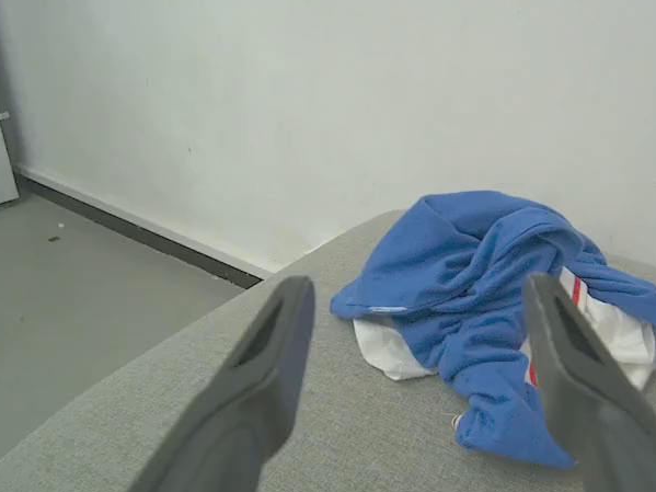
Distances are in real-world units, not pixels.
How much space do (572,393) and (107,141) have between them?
50.37 inches

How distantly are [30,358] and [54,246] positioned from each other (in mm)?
398

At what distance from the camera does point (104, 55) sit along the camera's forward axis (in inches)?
43.70

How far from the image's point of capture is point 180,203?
3.797 ft

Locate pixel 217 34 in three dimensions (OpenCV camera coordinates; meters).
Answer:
(-0.176, -0.339, 0.896)

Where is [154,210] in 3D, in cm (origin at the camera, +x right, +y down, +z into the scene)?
(-35.7, -7.5, 122.5)

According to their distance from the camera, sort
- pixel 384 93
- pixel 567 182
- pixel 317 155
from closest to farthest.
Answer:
pixel 567 182 < pixel 384 93 < pixel 317 155

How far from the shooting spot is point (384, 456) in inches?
11.15

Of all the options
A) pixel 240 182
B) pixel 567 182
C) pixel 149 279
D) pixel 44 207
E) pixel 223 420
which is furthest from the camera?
pixel 44 207

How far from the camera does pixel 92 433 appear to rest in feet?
1.131

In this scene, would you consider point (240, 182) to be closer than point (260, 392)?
No

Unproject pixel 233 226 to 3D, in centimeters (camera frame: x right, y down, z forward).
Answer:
(-17.4, -3.7, 107.6)

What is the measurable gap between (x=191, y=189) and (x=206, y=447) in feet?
3.541

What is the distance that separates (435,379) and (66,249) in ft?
3.781

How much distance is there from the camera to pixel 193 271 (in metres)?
1.180

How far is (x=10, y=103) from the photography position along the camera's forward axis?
1.437 meters

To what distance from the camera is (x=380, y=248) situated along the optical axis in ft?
1.114

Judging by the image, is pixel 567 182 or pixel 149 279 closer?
pixel 567 182

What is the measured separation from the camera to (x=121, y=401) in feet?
1.191

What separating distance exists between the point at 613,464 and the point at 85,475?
1.038ft

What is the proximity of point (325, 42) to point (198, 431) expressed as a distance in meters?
0.758

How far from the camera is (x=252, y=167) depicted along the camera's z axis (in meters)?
0.973
